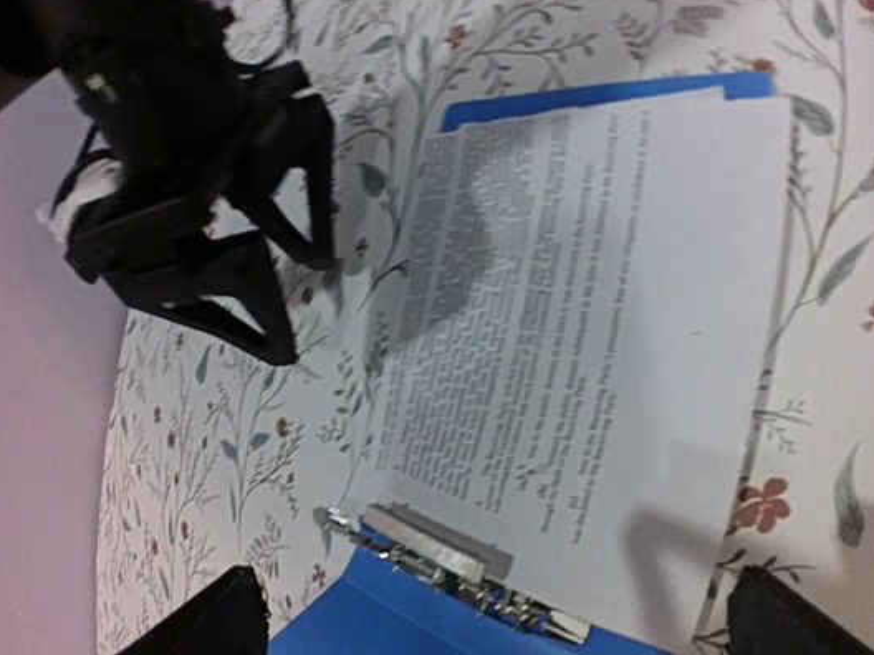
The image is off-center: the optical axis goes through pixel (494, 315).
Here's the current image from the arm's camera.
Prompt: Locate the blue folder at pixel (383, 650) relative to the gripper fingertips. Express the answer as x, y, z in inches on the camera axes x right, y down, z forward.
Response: (-1.9, 3.6, 4.6)

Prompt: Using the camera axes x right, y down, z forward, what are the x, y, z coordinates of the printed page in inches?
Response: (1.2, 0.6, 8.0)

